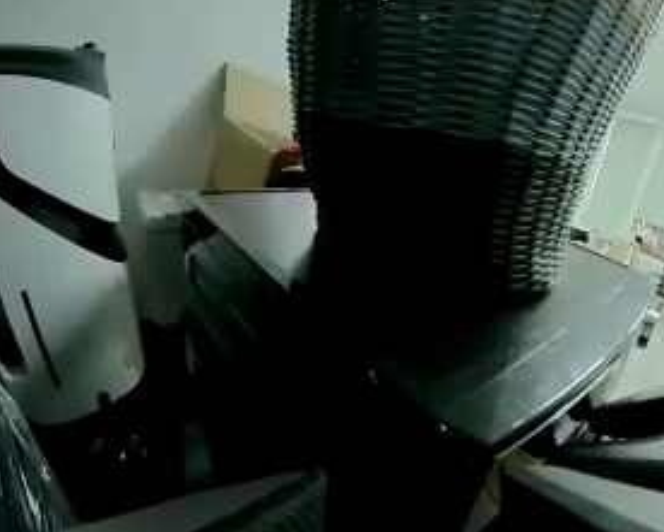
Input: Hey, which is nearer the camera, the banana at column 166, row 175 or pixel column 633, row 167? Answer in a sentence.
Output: This photo doesn't show any banana.
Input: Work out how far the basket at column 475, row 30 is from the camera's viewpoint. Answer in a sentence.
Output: The basket at column 475, row 30 has a depth from the camera of 0.228 m.
